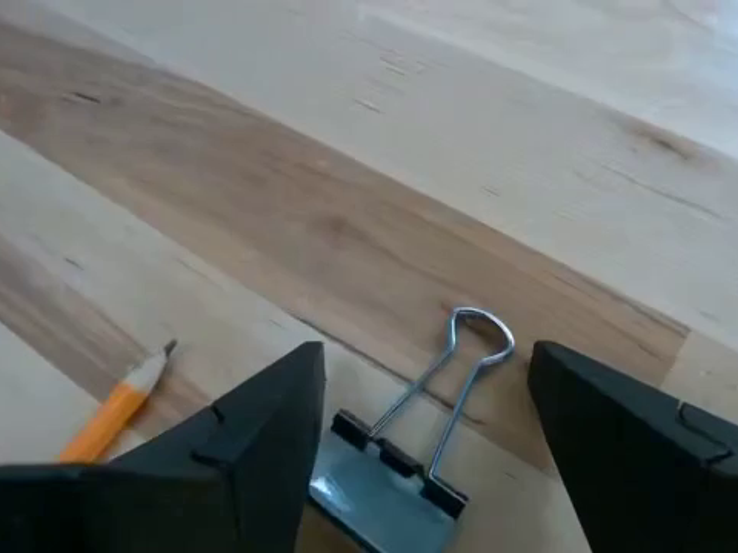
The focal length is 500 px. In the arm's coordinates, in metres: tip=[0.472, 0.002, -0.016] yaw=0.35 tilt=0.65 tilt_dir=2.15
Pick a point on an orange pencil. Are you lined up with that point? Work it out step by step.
Orange pencil: at (120, 406)
Where the gripper would land if lowered straight down: (436, 361)
Gap right in the image ≈ -0.065 m
Gap up in the image ≈ -0.010 m
Image right, in the arm's axes = (cos(yaw), sin(yaw)) = (cos(0.35), sin(0.35)) = (0.939, 0.343)
Image up, in the arm's axes = (-sin(yaw), cos(yaw)) = (-0.343, 0.939)
Move = gap right × image right + gap up × image up = -0.065 × (0.939, 0.343) + (-0.010) × (-0.343, 0.939) = (-0.058, -0.032) m
New position = tip + move = (0.472, 0.002) + (-0.058, -0.032) = (0.414, -0.030) m
Distance to move = √((-0.058)² + (-0.032)²) = 0.066 m
Lined up (within 0.02 m)? 0.066 ≥ 0.02, so no
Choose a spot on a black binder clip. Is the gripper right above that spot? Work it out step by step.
Black binder clip: at (386, 495)
Where the gripper would land if lowered straight down: (436, 361)
Gap right in the image ≈ -0.010 m
Gap up in the image ≈ -0.026 m
Image right, in the arm's axes = (cos(yaw), sin(yaw)) = (cos(0.35), sin(0.35)) = (0.939, 0.343)
Image up, in the arm's axes = (-sin(yaw), cos(yaw)) = (-0.343, 0.939)
Move = gap right × image right + gap up × image up = -0.010 × (0.939, 0.343) + (-0.026) × (-0.343, 0.939) = (0.000, -0.028) m
New position = tip + move = (0.472, 0.002) + (0.000, -0.028) = (0.472, -0.026) m
Distance to move = √(0.000² + (-0.028)²) = 0.028 m
Lined up (within 0.02 m)? 0.028 ≥ 0.02, so no
